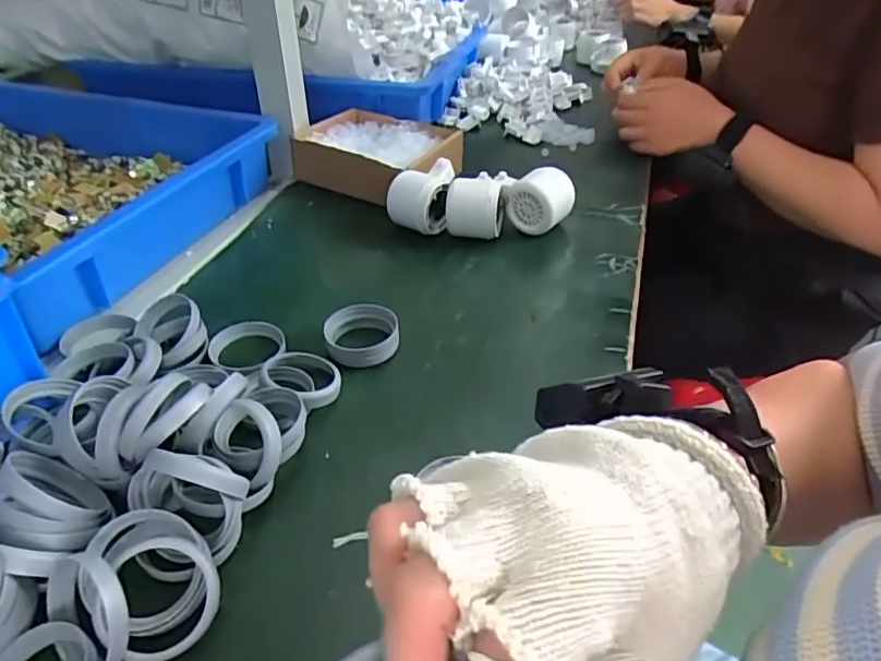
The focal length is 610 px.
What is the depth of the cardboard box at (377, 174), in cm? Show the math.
Endpoints: (294, 136), (460, 172)
Physical span: about 20.4 cm
Span in pixels = sqrt((460 - 294)^2 + (172 - 136)^2) = 170 px
Depth = focal length * physical span / span in pixels = 610 * 20.4 / 170 = 73.2 cm
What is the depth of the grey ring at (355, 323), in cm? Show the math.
Endpoints: (323, 335), (400, 335)
Physical span: about 6.1 cm
Span in pixels = 400 - 323 = 77 px
Depth = focal length * physical span / span in pixels = 610 * 6.1 / 77 = 48.3 cm
